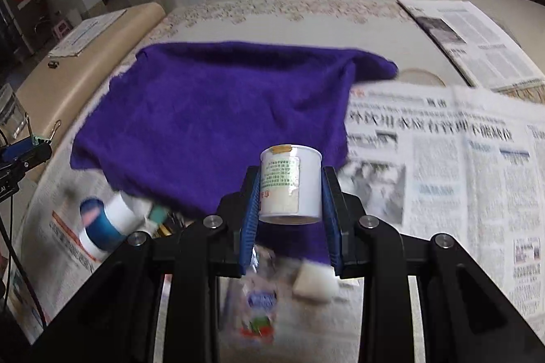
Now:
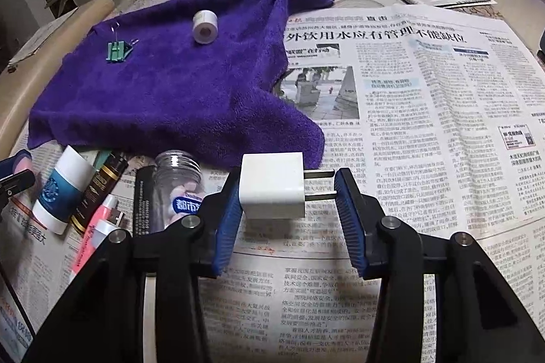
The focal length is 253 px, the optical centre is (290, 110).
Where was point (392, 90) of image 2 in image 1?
[435, 198]
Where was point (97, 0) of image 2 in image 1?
[147, 5]
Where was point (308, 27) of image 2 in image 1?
[369, 105]
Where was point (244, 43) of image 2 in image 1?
[306, 116]
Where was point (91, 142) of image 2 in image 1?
[144, 193]
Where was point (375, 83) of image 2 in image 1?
[423, 188]
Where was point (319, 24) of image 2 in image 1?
[381, 104]
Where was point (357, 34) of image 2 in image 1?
[415, 122]
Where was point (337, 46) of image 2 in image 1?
[395, 138]
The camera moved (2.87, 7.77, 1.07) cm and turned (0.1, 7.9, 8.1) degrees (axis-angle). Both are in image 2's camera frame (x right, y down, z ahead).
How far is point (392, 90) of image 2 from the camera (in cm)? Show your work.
Same point in image 1: (435, 198)
Lens distortion: too large to triangulate
Estimated depth: about 19.4 cm
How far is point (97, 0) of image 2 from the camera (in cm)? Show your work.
Same point in image 1: (147, 5)
Lens distortion: too large to triangulate
Estimated depth: about 44.9 cm
